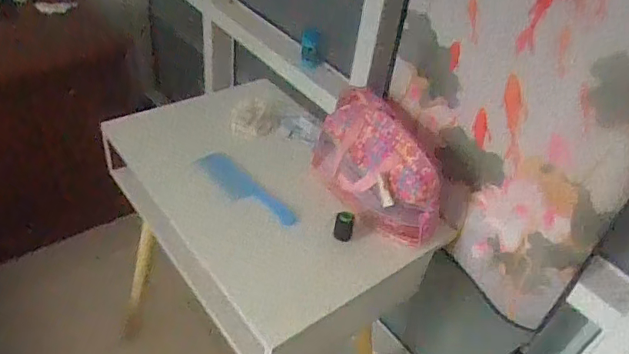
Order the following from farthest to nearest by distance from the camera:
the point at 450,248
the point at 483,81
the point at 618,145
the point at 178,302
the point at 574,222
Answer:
the point at 178,302 → the point at 450,248 → the point at 483,81 → the point at 574,222 → the point at 618,145

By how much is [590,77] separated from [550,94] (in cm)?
6.0

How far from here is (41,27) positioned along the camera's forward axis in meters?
1.571

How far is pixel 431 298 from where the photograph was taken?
1230 millimetres

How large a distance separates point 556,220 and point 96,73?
1516mm

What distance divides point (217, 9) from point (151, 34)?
71.8 cm

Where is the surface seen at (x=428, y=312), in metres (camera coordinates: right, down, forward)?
(0.289, 0.343, 1.255)

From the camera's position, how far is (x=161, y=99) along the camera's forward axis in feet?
7.124

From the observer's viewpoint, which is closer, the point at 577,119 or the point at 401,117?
the point at 577,119

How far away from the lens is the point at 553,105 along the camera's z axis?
0.631 m

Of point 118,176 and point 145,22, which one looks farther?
point 145,22

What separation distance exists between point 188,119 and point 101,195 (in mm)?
1297

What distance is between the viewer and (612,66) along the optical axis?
542 millimetres

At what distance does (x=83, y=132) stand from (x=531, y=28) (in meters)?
1.745

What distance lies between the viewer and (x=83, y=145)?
1948mm

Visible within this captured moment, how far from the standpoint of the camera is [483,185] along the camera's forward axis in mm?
771

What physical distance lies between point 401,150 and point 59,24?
4.384 ft

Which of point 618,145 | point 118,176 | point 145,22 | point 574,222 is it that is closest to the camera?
point 618,145

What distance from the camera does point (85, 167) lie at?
6.574 ft

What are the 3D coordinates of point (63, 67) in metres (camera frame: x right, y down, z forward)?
(-0.839, -0.366, 1.658)

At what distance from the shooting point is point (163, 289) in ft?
3.921

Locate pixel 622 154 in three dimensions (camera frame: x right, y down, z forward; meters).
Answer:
(0.366, -0.027, 0.590)

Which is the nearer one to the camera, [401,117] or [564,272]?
[564,272]
